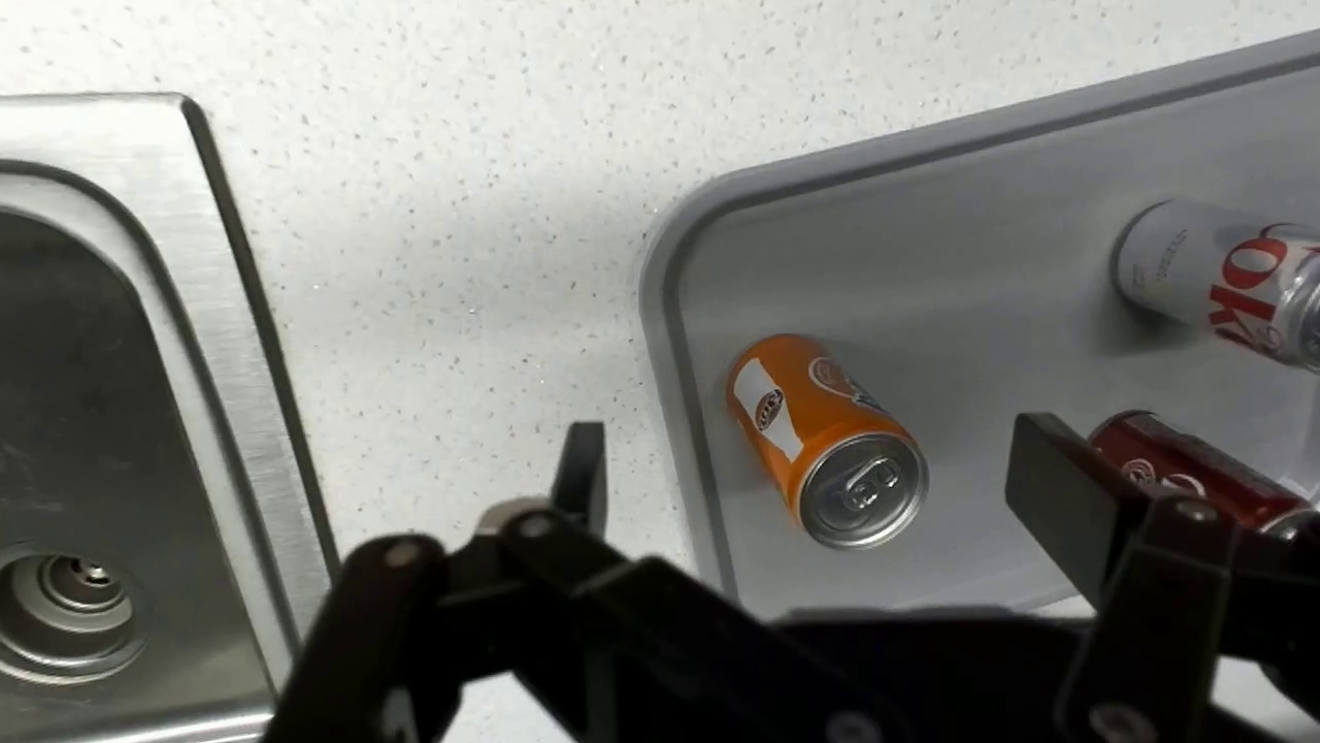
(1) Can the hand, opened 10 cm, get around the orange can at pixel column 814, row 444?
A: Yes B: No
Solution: A: Yes
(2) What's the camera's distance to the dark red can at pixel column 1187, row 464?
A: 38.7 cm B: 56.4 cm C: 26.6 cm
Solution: A: 38.7 cm
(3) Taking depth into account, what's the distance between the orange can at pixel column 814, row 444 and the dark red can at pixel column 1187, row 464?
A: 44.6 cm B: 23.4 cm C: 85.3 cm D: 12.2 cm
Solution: B: 23.4 cm
